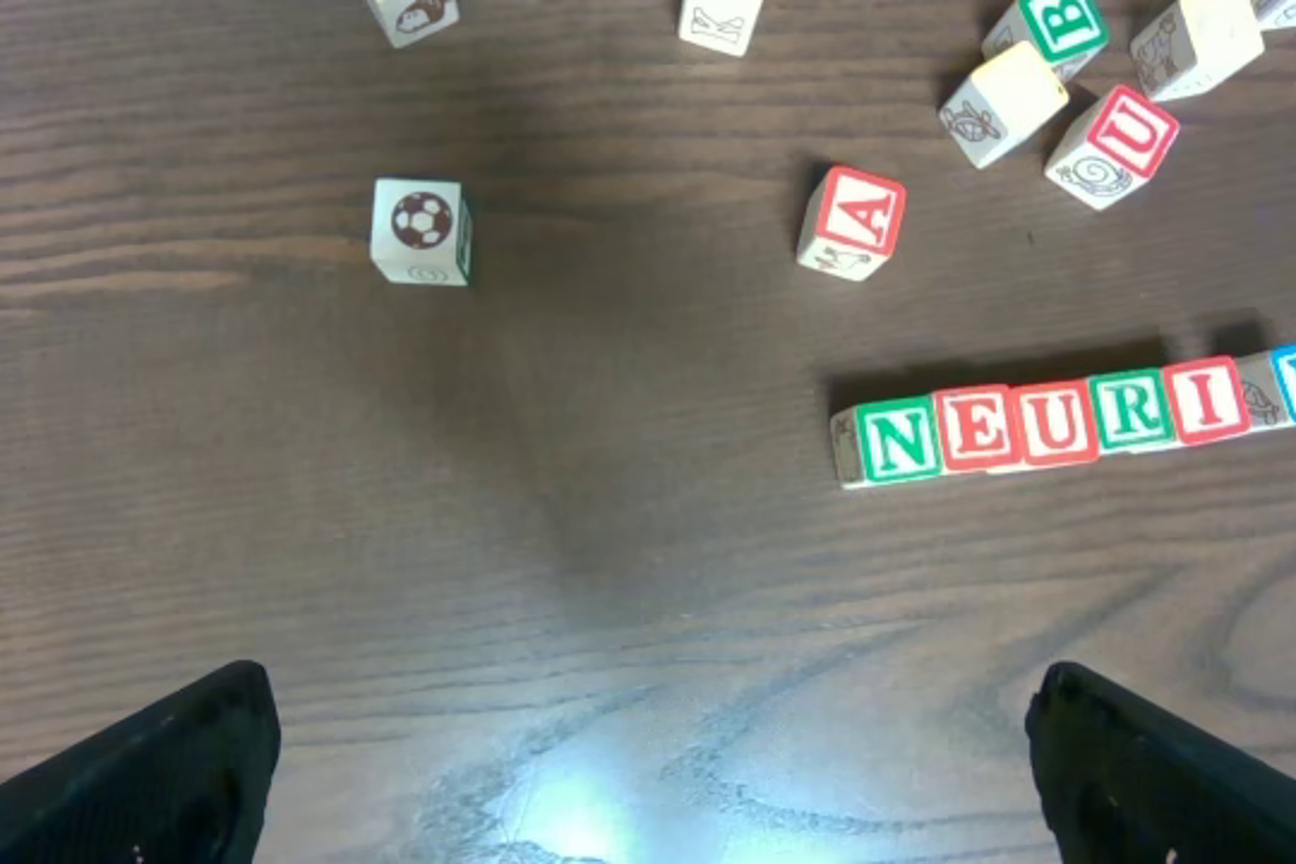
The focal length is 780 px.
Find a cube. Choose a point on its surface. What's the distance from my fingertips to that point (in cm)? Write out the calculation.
Where the fingertips would meet: at (638, 708), depth: about 9.5 cm
Cube: at (1006, 99), depth: about 29.8 cm
Forward = object depth - fingertip depth = 29.8 - 9.5 = 20.3 cm
Right of the fingertips: about 14.0 cm
Down from the fingertips: about -16.2 cm
Distance = sqrt(forward^2 + right^2 + down^2) = sqrt(20.3^2 + 14.0^2 + (-16.2)^2) = 29.5 cm
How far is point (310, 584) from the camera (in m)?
0.29
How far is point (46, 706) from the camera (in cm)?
27.8
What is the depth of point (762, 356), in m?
0.32
